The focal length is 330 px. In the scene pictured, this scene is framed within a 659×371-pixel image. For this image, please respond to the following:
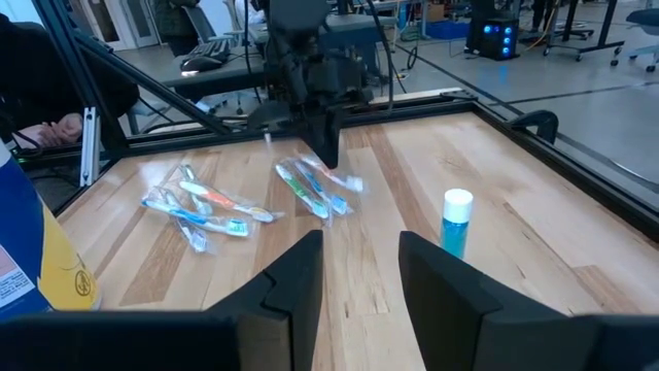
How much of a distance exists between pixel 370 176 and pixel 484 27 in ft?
15.760

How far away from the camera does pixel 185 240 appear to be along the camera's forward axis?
16.26 inches

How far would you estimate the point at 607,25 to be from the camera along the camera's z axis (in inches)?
153.80

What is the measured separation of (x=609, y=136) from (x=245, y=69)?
2515mm

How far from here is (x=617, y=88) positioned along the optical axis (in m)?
3.008

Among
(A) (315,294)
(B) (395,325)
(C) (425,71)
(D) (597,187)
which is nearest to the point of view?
(A) (315,294)

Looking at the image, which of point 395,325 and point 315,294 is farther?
point 395,325

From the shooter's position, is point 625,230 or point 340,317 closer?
point 340,317

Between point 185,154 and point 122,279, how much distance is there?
34.3cm

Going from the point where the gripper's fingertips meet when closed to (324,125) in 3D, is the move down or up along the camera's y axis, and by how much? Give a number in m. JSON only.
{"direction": "up", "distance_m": 0.098}

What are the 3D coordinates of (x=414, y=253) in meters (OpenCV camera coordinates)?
(0.022, 0.018, 0.088)

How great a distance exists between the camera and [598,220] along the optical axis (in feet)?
1.185

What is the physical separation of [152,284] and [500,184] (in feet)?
1.432

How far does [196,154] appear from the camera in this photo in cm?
65.2

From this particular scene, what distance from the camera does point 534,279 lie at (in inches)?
11.92

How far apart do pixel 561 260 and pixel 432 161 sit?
0.778 feet

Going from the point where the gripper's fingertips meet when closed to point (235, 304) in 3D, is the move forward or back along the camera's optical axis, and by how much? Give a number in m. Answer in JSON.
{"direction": "back", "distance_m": 0.049}

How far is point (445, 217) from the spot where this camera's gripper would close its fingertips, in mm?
193

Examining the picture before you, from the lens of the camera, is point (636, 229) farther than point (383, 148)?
No

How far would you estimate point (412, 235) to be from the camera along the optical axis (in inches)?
3.98

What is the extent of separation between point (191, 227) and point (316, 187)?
17.7 centimetres

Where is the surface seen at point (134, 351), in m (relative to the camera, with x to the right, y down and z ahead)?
(-0.021, 0.018, 0.036)

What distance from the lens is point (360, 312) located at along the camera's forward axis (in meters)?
0.294

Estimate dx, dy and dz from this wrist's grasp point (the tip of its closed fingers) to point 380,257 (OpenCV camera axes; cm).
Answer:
(4.3, 5.6, 24.2)

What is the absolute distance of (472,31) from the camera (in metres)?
4.567

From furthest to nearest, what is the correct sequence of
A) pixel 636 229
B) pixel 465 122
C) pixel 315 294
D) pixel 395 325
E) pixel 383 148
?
pixel 465 122
pixel 383 148
pixel 636 229
pixel 395 325
pixel 315 294

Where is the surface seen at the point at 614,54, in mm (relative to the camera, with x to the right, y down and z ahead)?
(3345, -1554, 3906)
